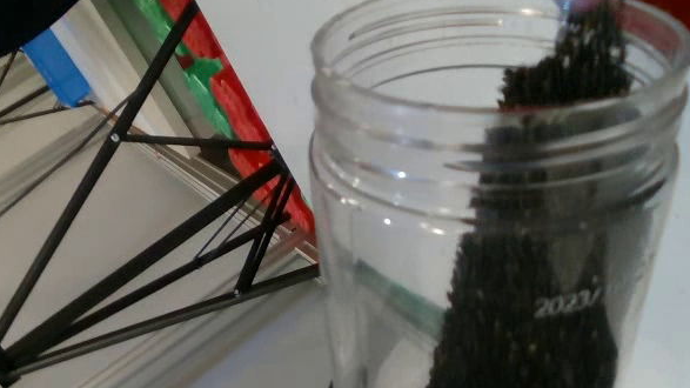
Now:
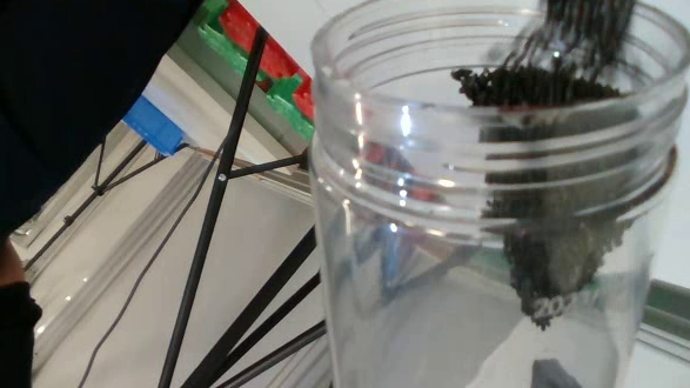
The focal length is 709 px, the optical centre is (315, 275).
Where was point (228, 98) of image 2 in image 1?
[143, 62]
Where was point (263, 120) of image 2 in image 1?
[174, 96]
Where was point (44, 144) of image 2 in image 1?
out of view
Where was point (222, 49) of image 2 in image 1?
[150, 13]
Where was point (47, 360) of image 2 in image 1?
out of view
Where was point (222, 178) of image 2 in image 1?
[115, 138]
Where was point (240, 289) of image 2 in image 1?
[109, 262]
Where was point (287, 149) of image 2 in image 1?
[191, 131]
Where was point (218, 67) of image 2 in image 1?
[141, 30]
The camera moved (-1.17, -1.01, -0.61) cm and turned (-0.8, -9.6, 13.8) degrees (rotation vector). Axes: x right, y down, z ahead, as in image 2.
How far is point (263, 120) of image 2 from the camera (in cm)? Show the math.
In image 1: (174, 96)
Lens distortion: small
Without the rotation = (174, 96) rotated by (0.8, 9.6, -13.8) degrees = (254, 114)
Disparity in x = 254 - 263 = -9 px, too small to triangulate
Depth by eye ≈ 126.8 cm
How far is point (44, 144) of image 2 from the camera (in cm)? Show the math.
In image 1: out of view, so can't triangulate
Depth by eye ≈ 87.3 cm
